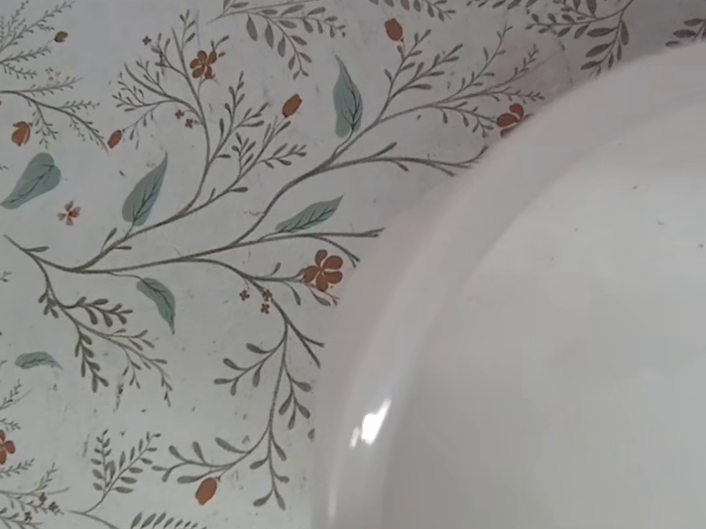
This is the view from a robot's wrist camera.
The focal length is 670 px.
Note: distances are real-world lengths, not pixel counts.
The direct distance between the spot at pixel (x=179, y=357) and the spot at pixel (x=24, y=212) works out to 0.108 m.
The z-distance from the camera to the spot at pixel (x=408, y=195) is 0.265 m.
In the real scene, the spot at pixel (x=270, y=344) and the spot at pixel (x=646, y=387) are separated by 0.161 m, point to point.
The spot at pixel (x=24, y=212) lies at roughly 0.318 m from the camera.
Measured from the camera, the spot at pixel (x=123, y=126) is 0.313 m away.
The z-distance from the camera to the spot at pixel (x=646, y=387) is 0.141 m.
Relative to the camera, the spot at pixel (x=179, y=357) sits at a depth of 0.280 m.
